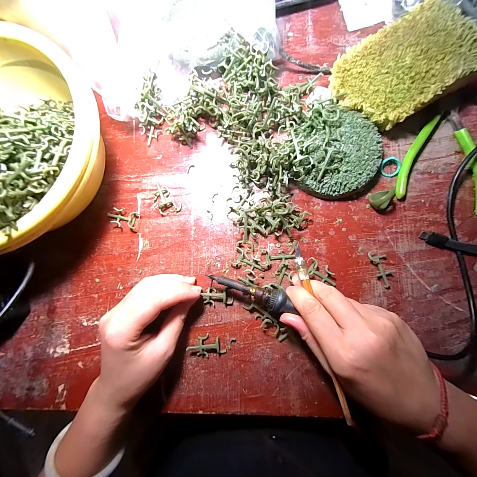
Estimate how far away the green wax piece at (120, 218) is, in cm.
26.6
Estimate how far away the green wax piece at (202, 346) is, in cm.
24.2
